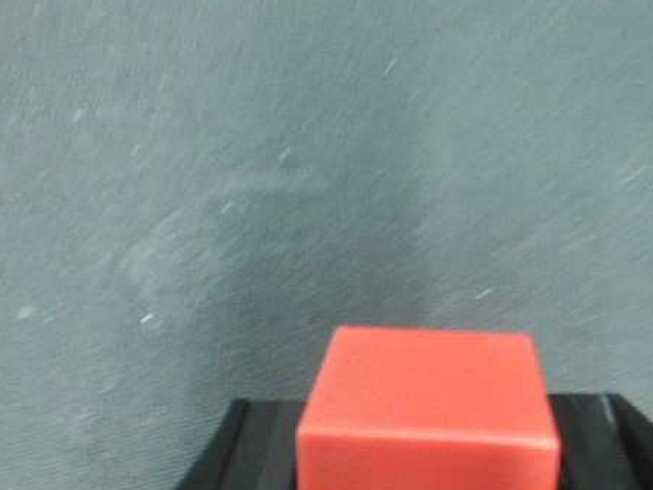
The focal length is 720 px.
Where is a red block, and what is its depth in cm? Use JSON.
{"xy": [428, 445], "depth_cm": 8.8}
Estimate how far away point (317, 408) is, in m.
0.093
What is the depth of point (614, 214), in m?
0.264
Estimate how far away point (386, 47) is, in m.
0.277
